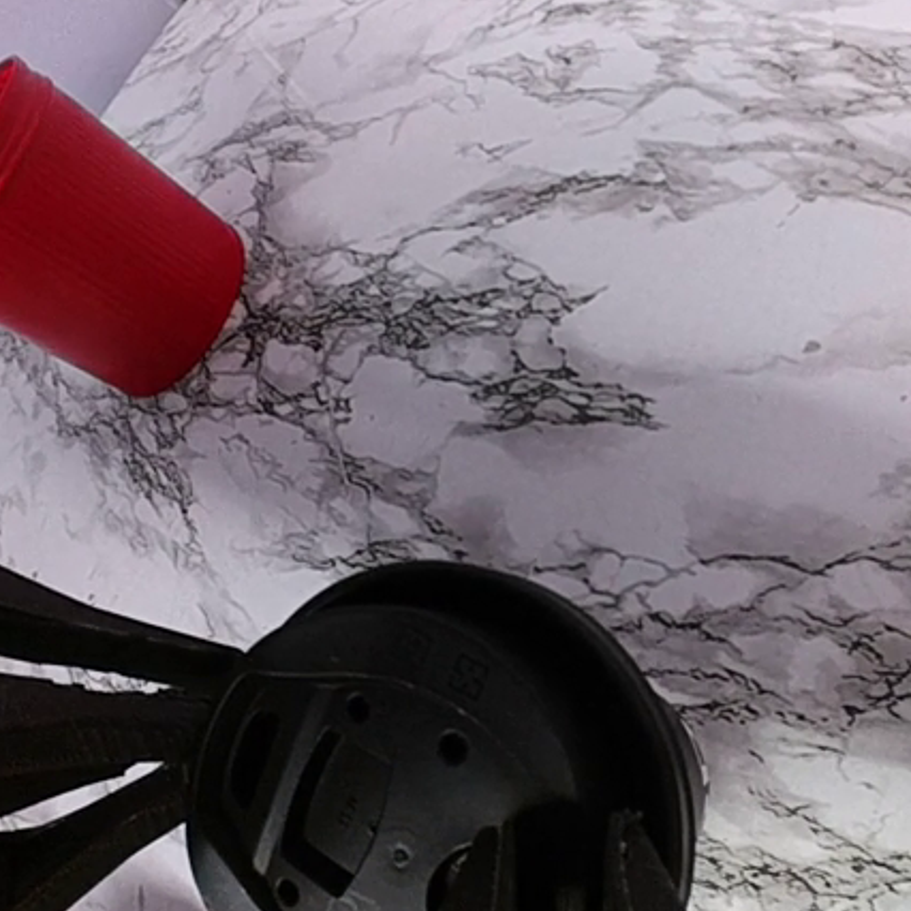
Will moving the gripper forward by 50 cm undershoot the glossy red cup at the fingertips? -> No.
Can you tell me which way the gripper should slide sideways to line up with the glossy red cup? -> left
